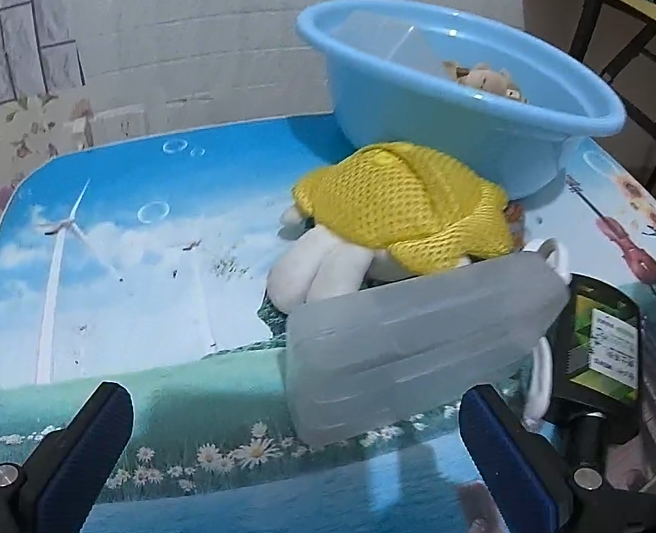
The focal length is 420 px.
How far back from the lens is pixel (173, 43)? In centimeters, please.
~62.7 cm
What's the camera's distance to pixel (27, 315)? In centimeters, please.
~18.6 cm
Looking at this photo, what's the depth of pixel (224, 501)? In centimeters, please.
~14.1 cm
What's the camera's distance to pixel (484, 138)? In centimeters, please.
~21.8 cm
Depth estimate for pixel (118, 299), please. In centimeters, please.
~20.1 cm
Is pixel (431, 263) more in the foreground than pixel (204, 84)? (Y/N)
Y
